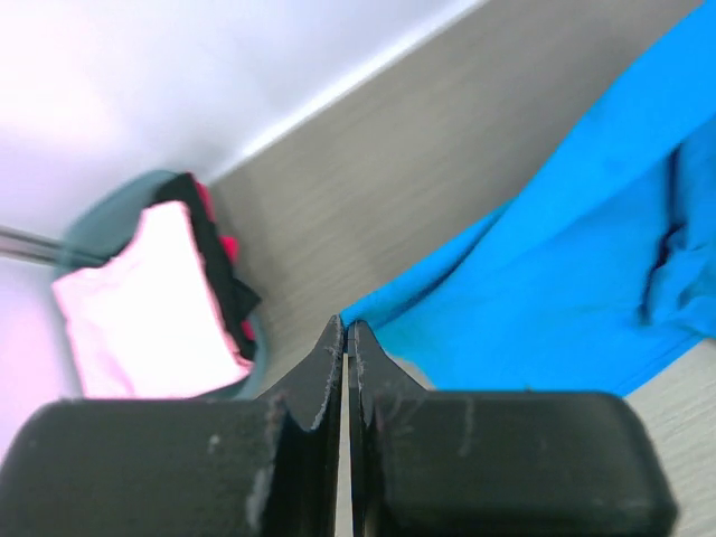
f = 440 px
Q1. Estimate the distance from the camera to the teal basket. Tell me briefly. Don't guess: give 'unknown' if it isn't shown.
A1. Looks like 632 mm.

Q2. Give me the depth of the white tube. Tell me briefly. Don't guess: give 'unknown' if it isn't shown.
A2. unknown

